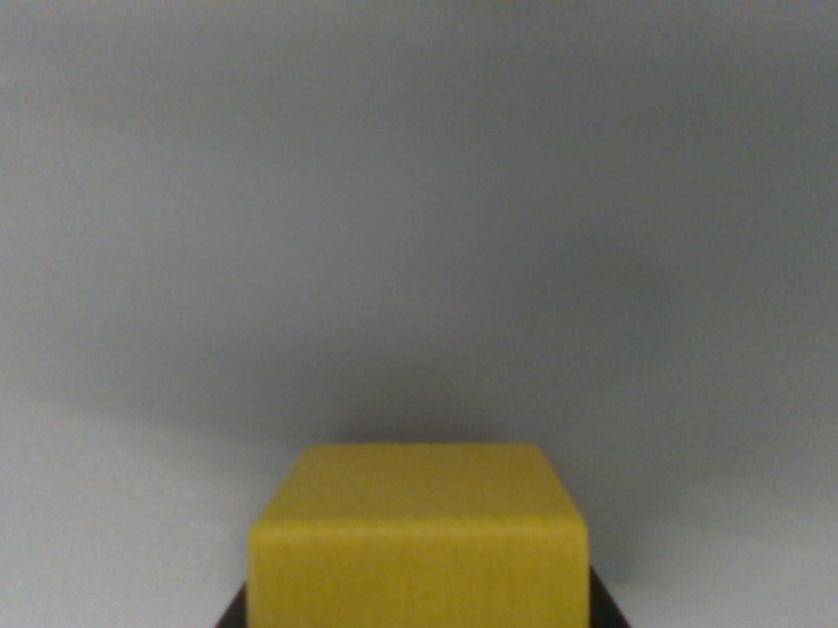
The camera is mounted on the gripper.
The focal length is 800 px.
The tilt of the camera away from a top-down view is 5°.
